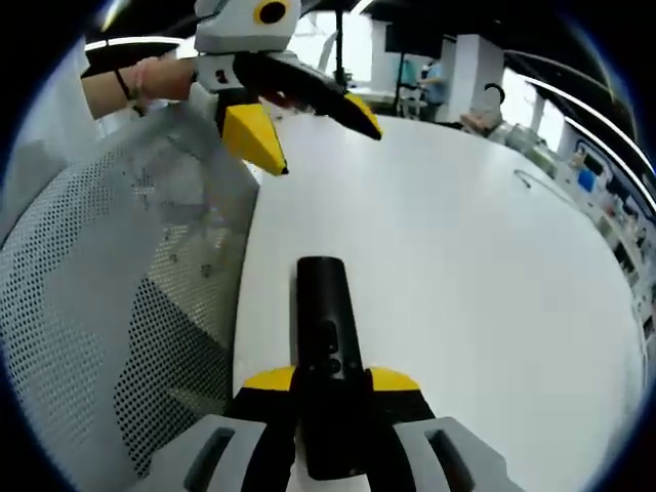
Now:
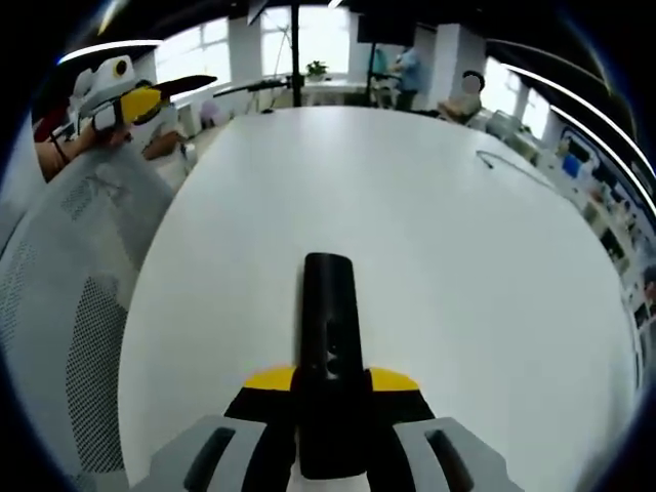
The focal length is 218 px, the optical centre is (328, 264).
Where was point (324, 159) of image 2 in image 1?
[405, 169]
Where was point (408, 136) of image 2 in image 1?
[459, 153]
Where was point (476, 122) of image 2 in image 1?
[496, 135]
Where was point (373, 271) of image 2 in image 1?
[482, 272]
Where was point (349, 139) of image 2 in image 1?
[414, 152]
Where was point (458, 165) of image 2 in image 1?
[505, 184]
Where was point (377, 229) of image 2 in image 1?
[473, 238]
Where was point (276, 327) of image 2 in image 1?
[431, 318]
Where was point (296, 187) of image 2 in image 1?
[395, 193]
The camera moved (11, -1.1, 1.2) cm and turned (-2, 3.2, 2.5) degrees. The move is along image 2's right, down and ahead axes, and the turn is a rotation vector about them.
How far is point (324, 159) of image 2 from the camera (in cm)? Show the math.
In image 1: (405, 169)
Lens distortion: too large to triangulate
Estimated depth ≈ 31.5 cm
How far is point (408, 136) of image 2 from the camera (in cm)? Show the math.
In image 1: (459, 153)
Lens distortion: too large to triangulate
Estimated depth ≈ 43.4 cm
